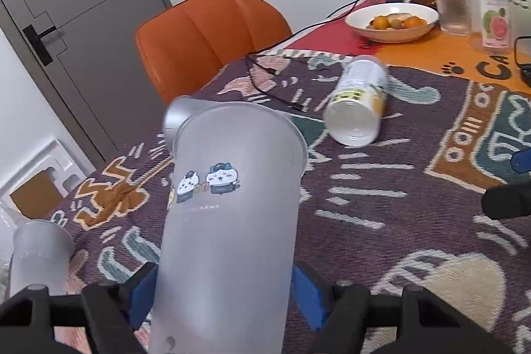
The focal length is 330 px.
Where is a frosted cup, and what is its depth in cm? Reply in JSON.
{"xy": [231, 214], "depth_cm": 13.5}
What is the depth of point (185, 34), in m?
0.83
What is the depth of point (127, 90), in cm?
168.9
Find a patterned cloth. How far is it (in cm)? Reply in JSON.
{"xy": [405, 214], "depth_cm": 26.2}
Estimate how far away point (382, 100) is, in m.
0.33
